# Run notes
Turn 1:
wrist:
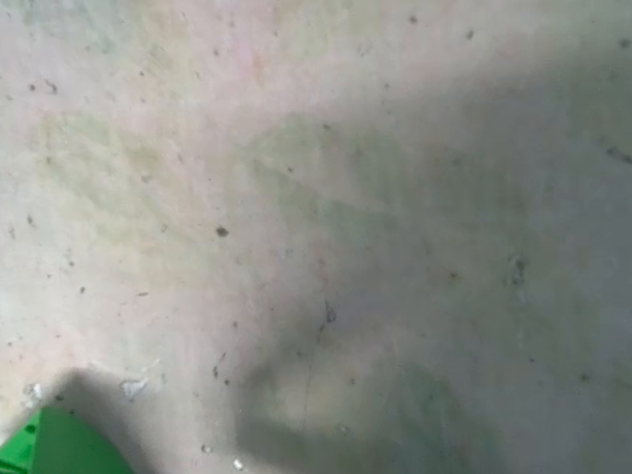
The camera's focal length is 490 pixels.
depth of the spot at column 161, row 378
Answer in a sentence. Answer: From where the picture was taken, the spot at column 161, row 378 is about 11.7 cm away.
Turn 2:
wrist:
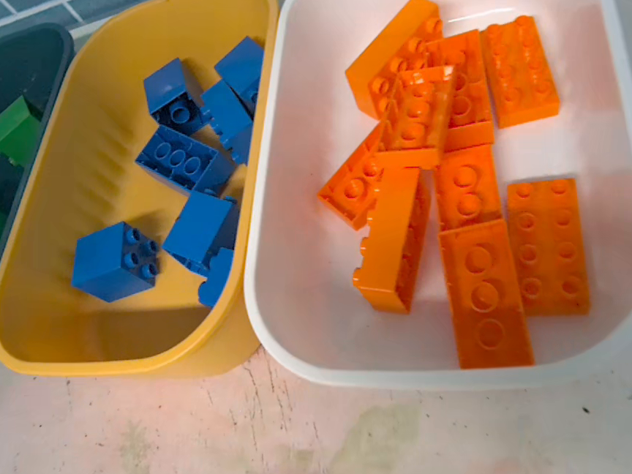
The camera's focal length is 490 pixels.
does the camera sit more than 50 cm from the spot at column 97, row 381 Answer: No.
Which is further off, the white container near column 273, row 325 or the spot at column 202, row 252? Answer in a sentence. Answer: Measured from the camera, the farther of the white container near column 273, row 325 and the spot at column 202, row 252 is the spot at column 202, row 252.
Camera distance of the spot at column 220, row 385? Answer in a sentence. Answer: Measured from the camera, the spot at column 220, row 385 is 28.3 cm away.
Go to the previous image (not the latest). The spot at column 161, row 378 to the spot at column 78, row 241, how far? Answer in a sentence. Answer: Going straight from the spot at column 161, row 378 to the spot at column 78, row 241 covers 3.7 cm.
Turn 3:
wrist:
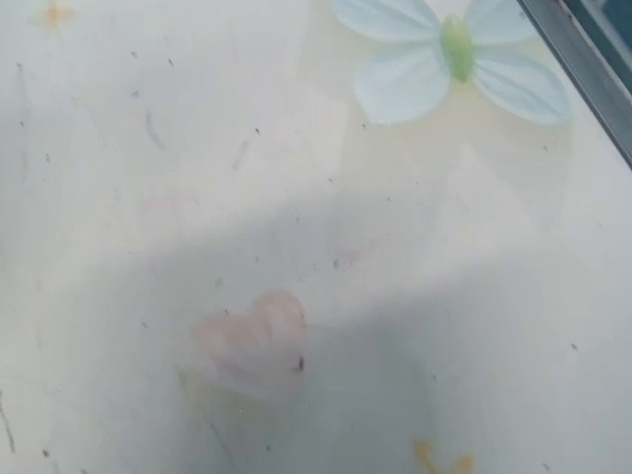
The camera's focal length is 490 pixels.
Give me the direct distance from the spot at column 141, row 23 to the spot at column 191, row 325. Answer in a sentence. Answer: The Euclidean distance from the spot at column 141, row 23 to the spot at column 191, row 325 measures 11.9 cm.
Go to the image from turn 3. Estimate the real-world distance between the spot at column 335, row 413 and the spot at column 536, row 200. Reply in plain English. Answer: Straight-line distance, the spot at column 335, row 413 to the spot at column 536, row 200: 10.5 cm.
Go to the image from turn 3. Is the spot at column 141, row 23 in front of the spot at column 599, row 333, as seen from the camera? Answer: No.
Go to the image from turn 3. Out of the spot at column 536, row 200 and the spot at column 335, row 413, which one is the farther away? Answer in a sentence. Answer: Of the pair the spot at column 536, row 200 and the spot at column 335, row 413, the one farther out is the spot at column 536, row 200.
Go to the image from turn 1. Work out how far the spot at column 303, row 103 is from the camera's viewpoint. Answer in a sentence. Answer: From the lens, the spot at column 303, row 103 is about 10.0 cm away.
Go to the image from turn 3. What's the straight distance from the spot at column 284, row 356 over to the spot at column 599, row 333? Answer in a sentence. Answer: The distance separating the spot at column 284, row 356 and the spot at column 599, row 333 is roughly 10.6 cm.
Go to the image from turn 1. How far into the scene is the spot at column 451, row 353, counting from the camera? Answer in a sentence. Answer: The spot at column 451, row 353 has a depth from the camera of 9.7 cm.
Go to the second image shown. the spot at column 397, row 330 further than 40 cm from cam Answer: No.
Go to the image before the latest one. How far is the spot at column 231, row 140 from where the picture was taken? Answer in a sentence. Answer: Along the camera's viewing axis, the spot at column 231, row 140 is 32.3 cm out.
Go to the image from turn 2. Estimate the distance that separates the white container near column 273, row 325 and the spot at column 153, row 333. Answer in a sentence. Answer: The real-world distance between the white container near column 273, row 325 and the spot at column 153, row 333 is approximately 12.9 cm.
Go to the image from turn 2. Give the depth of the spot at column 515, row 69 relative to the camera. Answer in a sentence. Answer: The spot at column 515, row 69 sits 28.6 cm from the camera.
